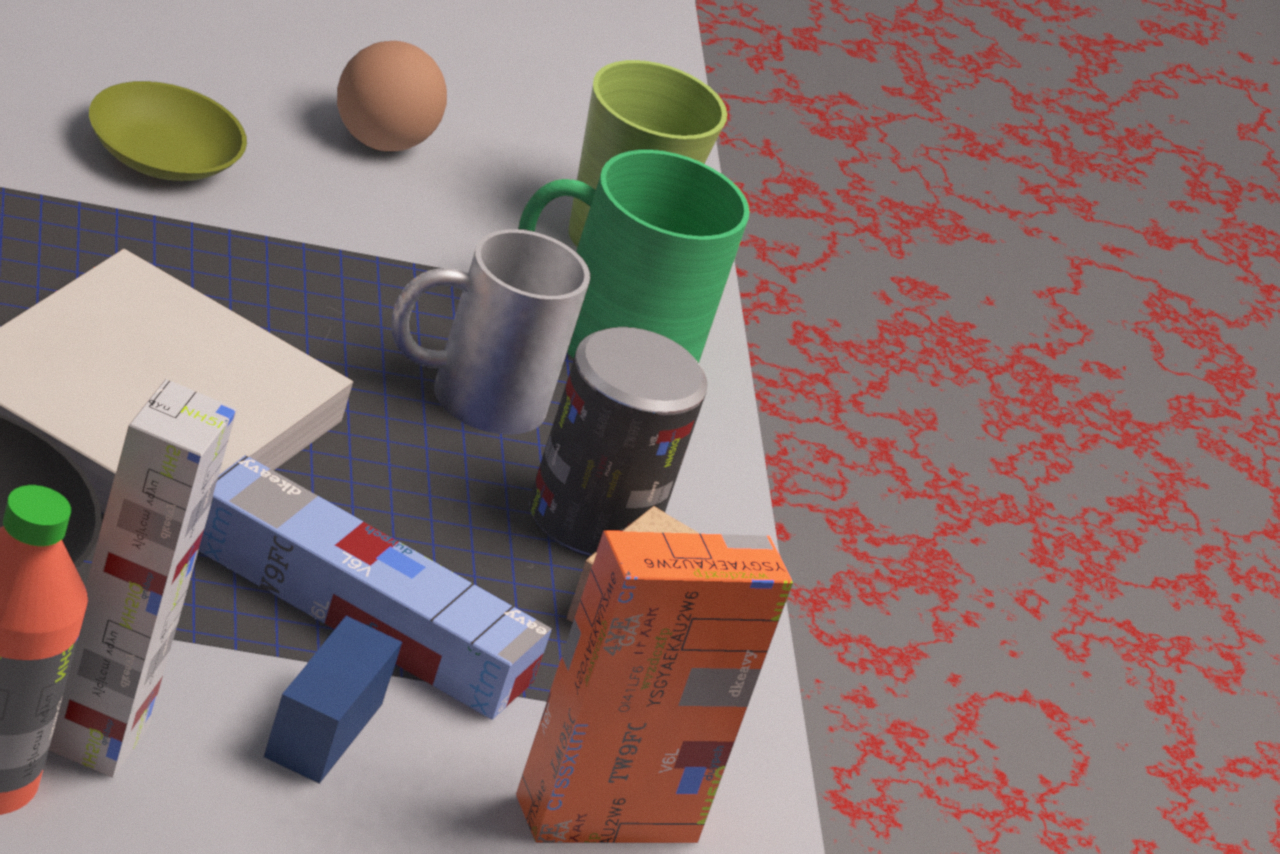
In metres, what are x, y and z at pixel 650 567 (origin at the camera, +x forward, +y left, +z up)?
(2.423, -0.005, -0.069)

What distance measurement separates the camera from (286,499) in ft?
8.595

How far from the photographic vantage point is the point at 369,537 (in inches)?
102.86

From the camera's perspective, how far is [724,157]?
4593 millimetres

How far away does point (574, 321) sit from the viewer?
2.770 meters

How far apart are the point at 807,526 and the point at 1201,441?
1.504ft

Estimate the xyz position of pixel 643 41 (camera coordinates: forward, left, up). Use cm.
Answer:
(319.0, -0.2, 24.9)

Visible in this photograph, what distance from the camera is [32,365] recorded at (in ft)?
8.764

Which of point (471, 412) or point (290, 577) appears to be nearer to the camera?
point (290, 577)

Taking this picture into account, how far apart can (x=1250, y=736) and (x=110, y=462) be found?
1670 millimetres

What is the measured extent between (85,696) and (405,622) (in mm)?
208

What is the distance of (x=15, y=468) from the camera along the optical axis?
2606 millimetres

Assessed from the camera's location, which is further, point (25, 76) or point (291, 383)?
point (25, 76)

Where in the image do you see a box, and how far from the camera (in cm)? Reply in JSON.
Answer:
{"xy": [145, 340], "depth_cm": 271.9}

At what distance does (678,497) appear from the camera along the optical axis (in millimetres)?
2788

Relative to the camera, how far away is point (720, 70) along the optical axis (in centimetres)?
472.0

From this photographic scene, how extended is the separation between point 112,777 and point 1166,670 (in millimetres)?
1802

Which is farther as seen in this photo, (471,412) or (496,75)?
(496,75)
